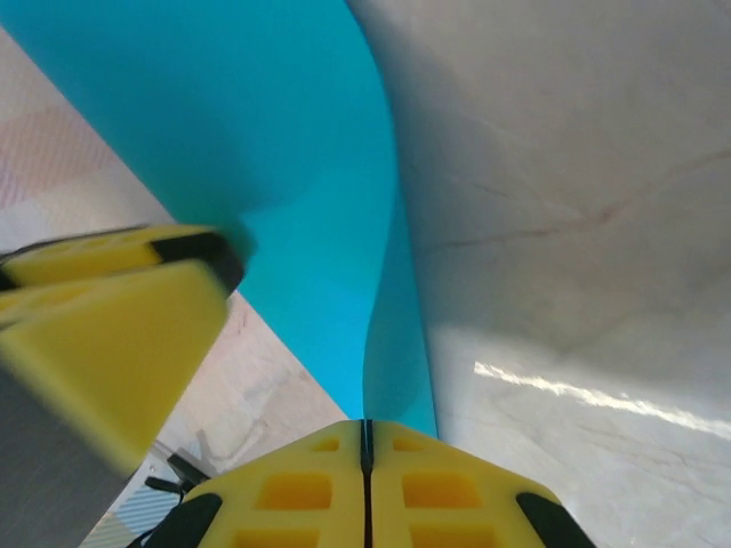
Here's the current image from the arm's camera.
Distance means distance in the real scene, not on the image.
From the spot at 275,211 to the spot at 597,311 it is 8 cm.
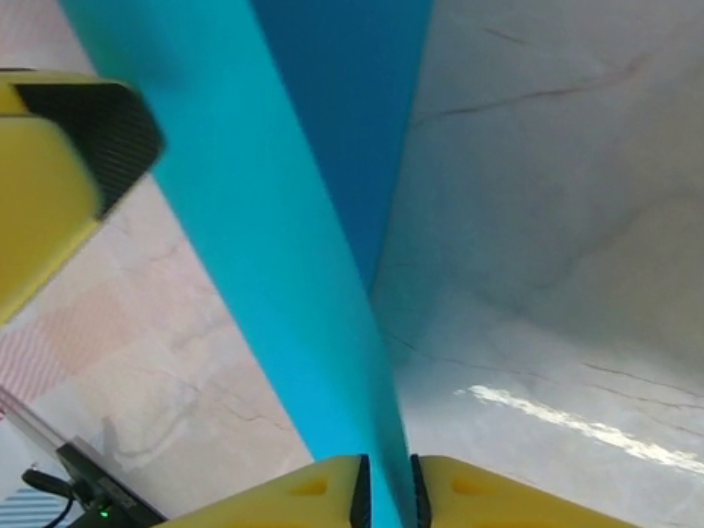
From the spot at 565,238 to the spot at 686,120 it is 3 cm.
